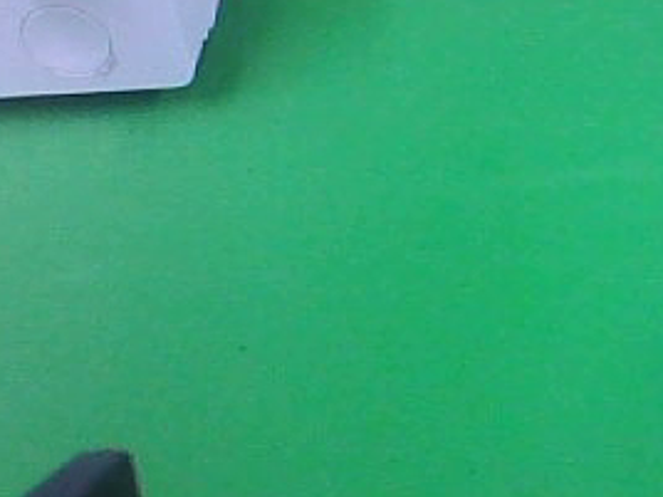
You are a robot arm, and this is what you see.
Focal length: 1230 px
Would the round flush button at <65, 35> sit on the right once the photo is rotated through 180 degrees? Yes.
From which side should air be blown at the round flush button at <65, 35> to move it away from the photo's middle, right or left? Right.
